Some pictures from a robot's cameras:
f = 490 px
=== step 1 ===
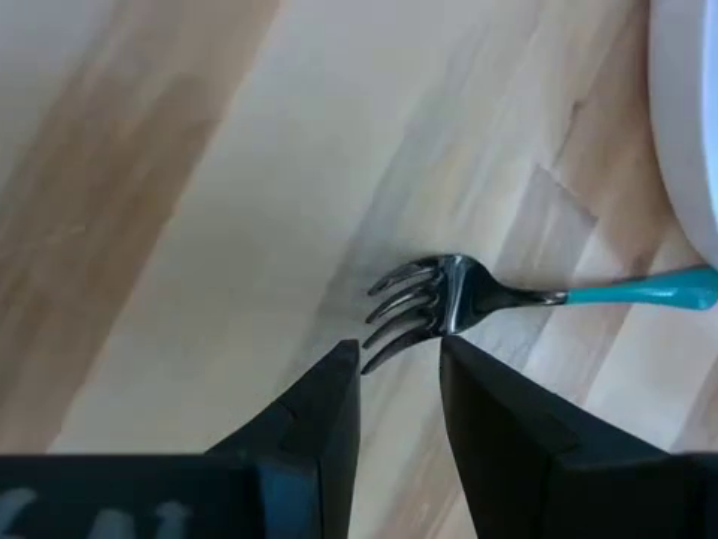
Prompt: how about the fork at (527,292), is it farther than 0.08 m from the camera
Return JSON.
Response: {"value": true}

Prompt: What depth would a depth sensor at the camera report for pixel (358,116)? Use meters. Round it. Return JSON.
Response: {"value_m": 0.12}

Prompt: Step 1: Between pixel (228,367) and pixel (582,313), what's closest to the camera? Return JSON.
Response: {"value": "pixel (228,367)"}

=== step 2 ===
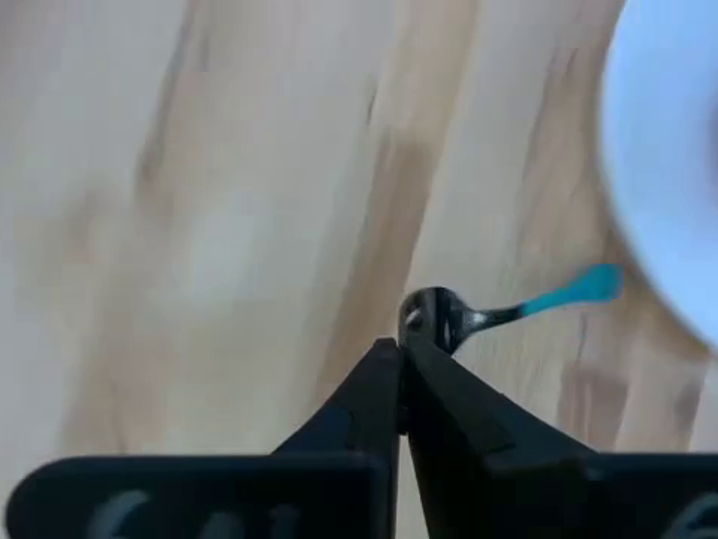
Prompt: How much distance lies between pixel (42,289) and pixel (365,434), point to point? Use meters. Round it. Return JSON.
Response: {"value_m": 0.20}

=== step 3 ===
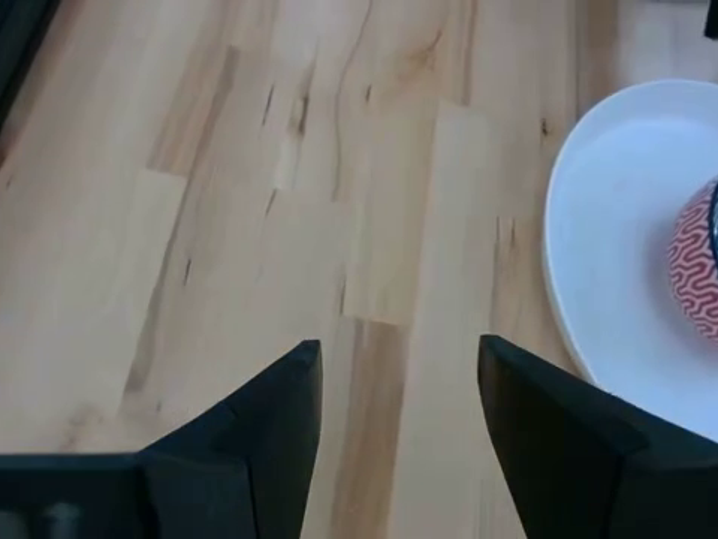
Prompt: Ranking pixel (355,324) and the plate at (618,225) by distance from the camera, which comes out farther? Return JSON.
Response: {"value": "plate at (618,225)"}

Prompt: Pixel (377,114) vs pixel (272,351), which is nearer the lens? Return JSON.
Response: {"value": "pixel (272,351)"}

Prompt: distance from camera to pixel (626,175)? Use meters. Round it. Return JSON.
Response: {"value_m": 0.32}

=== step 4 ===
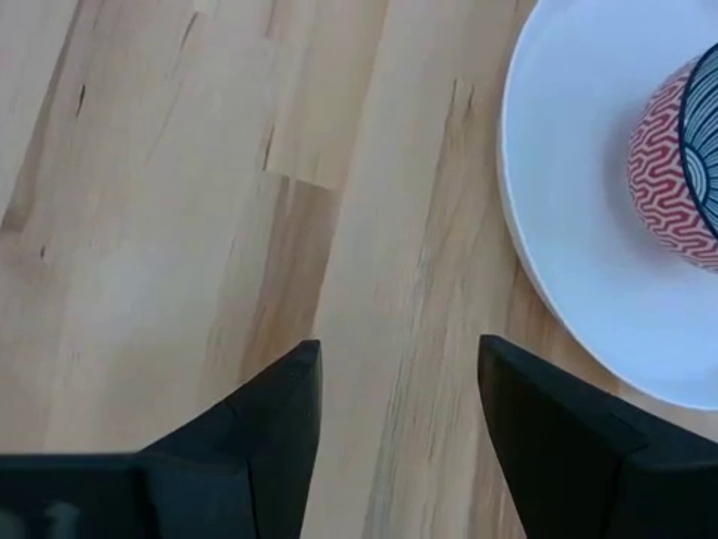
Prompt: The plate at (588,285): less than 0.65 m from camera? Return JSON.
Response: {"value": true}

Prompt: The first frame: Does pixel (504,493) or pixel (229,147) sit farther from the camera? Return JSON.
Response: {"value": "pixel (229,147)"}

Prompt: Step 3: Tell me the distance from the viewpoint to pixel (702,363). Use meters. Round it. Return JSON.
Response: {"value_m": 0.29}

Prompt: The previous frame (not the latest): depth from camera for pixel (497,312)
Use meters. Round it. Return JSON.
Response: {"value_m": 0.27}

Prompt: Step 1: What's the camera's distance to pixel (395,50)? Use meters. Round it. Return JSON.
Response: {"value_m": 0.12}

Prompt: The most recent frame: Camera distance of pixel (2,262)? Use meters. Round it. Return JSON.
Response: {"value_m": 0.19}

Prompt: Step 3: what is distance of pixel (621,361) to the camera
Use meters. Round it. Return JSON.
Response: {"value_m": 0.27}

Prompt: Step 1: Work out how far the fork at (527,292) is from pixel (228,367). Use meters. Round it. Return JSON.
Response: {"value_m": 0.10}

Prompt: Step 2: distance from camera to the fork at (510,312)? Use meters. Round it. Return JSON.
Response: {"value_m": 0.24}

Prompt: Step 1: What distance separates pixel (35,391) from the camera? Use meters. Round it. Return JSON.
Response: {"value_m": 0.10}

